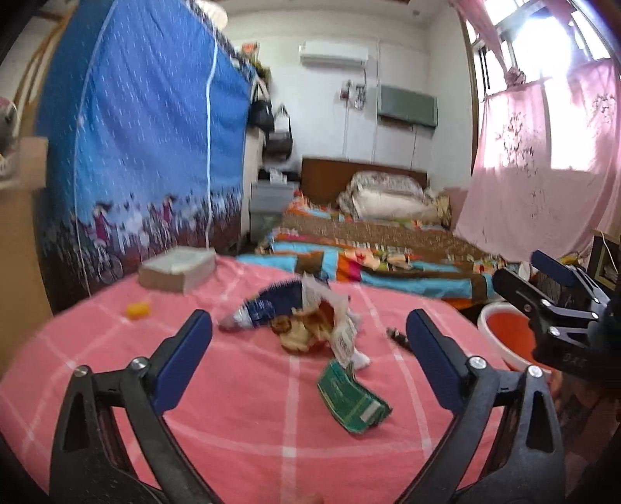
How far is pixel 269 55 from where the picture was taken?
7.196 ft

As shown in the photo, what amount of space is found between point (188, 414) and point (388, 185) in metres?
2.185

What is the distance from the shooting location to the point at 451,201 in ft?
6.329

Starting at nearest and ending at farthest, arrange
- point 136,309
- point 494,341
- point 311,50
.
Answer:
point 136,309 → point 494,341 → point 311,50

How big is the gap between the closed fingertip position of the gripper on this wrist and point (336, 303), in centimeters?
11.1

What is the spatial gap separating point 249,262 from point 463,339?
56.0cm

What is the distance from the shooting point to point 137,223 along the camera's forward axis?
68.4 cm

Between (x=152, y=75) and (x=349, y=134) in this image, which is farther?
(x=349, y=134)

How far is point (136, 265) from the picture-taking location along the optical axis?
0.685m

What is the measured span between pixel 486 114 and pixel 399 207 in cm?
116.5

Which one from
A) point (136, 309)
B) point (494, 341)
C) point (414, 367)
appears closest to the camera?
point (414, 367)

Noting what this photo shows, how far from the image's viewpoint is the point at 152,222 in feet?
2.514

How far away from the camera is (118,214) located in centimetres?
58.8

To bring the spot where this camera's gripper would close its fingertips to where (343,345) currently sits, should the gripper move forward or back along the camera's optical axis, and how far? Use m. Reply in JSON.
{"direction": "forward", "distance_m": 0.075}

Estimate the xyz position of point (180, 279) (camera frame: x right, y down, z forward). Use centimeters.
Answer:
(-17.7, 4.6, 30.1)

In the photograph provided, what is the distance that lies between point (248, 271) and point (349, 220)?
1490mm

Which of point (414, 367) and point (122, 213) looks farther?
point (122, 213)

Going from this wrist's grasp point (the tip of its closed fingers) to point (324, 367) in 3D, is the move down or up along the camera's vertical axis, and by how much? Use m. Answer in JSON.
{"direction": "down", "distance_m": 0.077}

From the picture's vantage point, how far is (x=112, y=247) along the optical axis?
0.571m

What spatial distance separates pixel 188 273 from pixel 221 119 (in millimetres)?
1250

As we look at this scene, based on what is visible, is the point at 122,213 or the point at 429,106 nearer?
the point at 122,213

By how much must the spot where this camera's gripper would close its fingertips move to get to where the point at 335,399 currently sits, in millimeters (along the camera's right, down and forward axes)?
(22, 80, 22)

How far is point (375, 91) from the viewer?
2241mm

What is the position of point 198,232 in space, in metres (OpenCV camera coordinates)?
(-0.550, -0.079, 1.138)

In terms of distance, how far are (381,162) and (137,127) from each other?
242.1cm

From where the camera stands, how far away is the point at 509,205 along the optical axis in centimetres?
110.4

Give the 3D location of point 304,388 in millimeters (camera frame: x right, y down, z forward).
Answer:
(-1, 119, 175)
